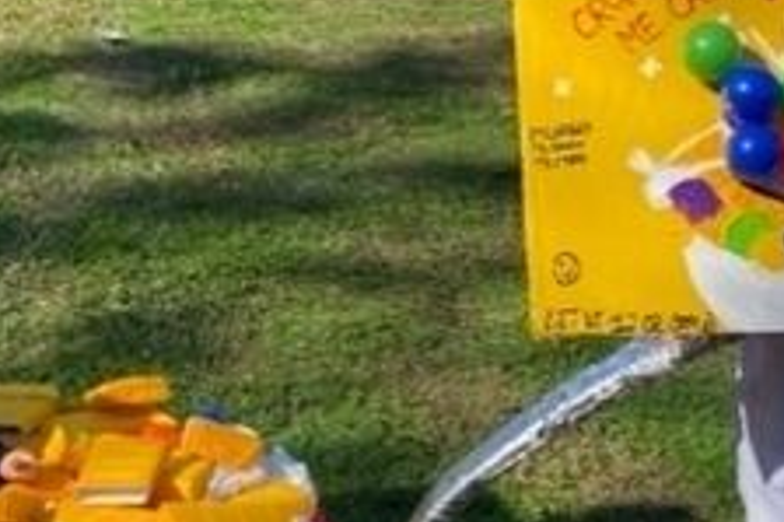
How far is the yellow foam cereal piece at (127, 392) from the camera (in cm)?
334.0
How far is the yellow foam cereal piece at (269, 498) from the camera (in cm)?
293.6
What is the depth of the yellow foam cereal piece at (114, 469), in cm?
302.0
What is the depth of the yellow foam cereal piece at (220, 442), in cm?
316.6
